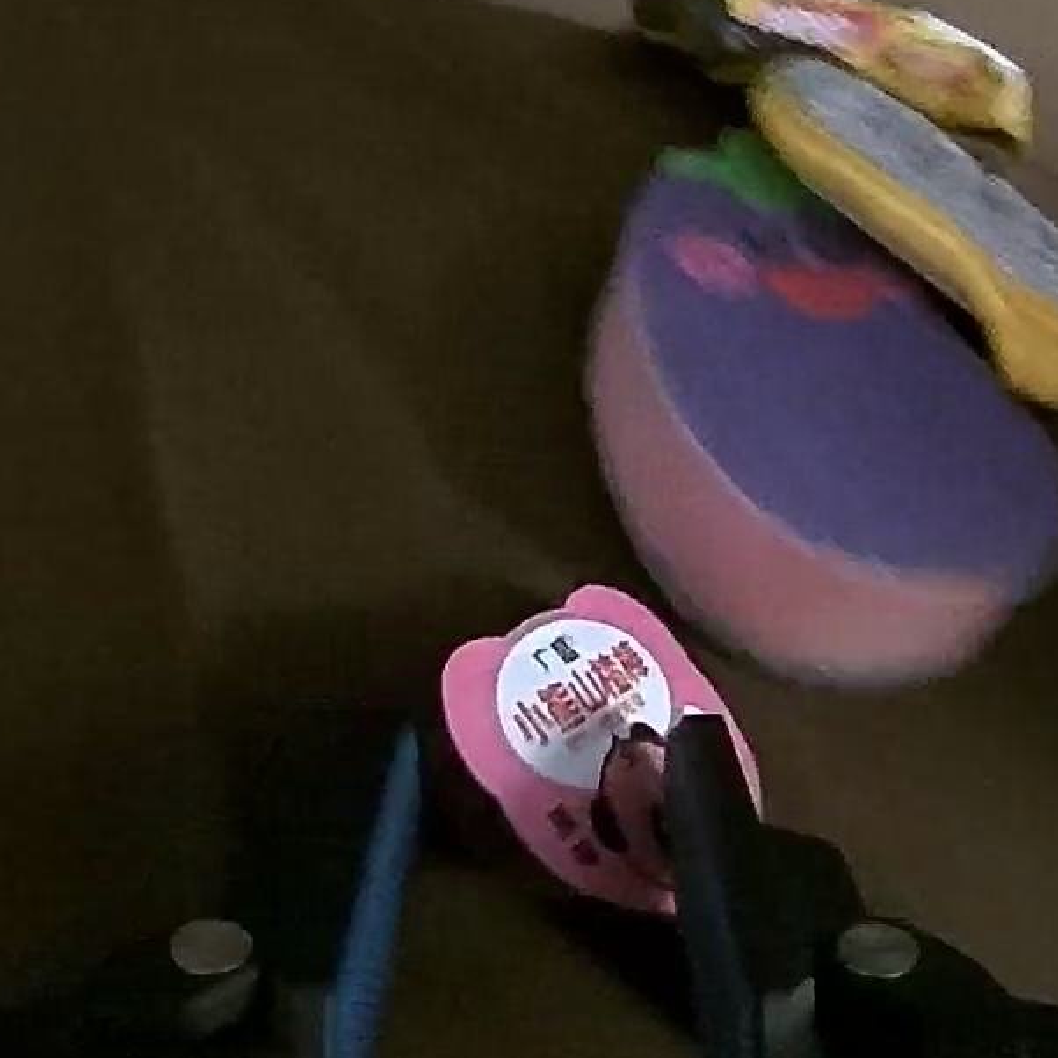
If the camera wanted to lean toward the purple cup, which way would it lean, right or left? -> right
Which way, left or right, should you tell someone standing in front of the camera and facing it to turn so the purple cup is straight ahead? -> left
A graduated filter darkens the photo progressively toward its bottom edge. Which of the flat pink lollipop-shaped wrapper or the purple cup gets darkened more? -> the flat pink lollipop-shaped wrapper
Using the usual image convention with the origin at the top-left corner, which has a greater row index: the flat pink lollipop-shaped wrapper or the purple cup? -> the flat pink lollipop-shaped wrapper
